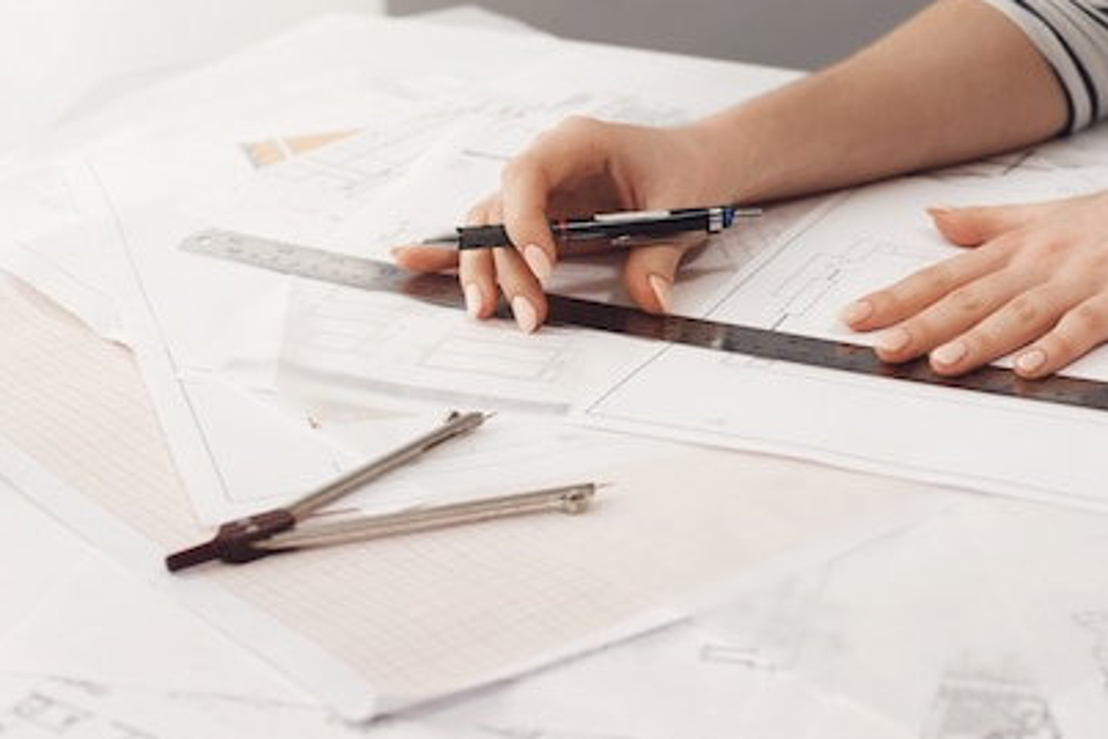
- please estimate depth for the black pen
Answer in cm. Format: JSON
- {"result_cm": 116.5}
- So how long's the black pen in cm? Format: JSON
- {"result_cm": 13.1}
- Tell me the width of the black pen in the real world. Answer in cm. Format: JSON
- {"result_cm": 1.2}
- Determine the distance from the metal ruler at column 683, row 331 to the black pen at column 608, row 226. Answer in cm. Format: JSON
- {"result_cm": 6.6}
